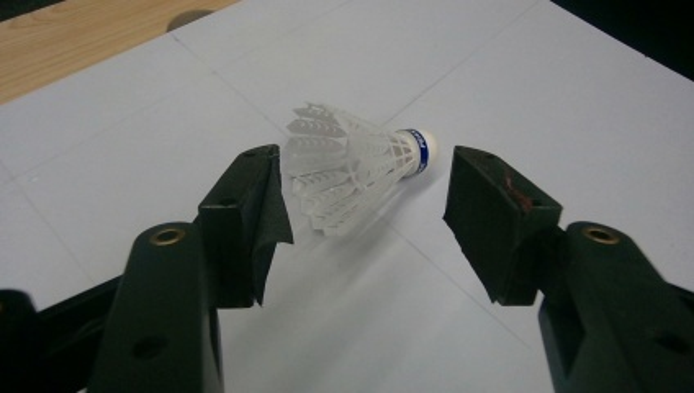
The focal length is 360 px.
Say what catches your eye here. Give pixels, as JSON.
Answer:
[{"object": "shuttlecock", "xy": [352, 167]}]

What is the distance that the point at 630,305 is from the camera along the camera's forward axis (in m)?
0.059

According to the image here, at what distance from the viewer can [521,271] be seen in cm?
8.3

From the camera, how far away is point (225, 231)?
7.9 cm
